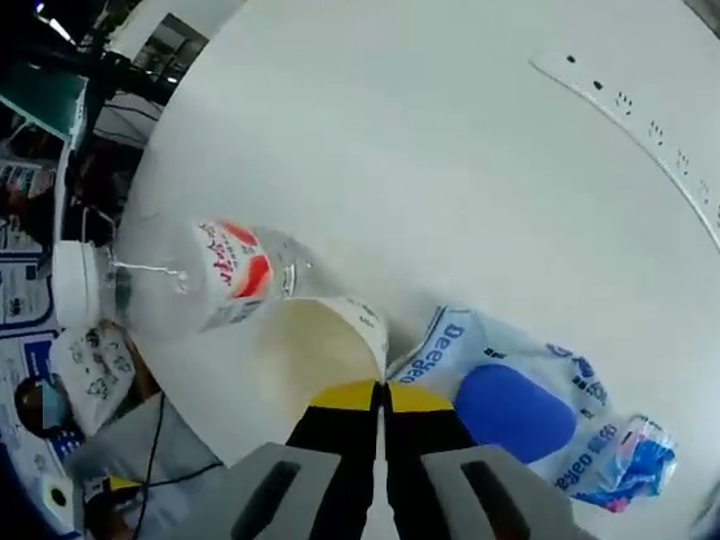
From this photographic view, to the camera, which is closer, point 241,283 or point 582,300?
point 241,283

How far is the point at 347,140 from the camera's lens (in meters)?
0.199

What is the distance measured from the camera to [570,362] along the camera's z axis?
0.144 meters

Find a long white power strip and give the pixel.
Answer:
[643,127]

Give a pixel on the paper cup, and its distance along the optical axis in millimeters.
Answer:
(321, 340), 111 millimeters

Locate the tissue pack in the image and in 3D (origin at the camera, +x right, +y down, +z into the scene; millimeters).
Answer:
(522, 412), at (114, 104, 151)

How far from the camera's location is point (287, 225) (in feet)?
0.714

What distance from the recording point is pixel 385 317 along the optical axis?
0.193m

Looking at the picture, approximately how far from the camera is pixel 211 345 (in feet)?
0.840

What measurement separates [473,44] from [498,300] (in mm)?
216

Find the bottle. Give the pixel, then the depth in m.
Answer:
[243,270], 0.126 m

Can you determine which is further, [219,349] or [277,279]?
[219,349]

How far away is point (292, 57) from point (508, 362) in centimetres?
33.9

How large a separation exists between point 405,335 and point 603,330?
0.155 metres

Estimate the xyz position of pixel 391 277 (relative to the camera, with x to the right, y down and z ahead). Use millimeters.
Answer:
(22, 5, 191)

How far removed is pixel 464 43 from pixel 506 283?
0.679ft

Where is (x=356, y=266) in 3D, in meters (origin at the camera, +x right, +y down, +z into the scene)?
(-0.003, -0.002, 0.199)

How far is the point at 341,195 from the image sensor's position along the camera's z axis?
0.202 metres

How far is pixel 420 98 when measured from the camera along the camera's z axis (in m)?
0.179

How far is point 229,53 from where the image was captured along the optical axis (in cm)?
25.2

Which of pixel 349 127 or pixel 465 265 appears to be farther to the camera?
pixel 349 127
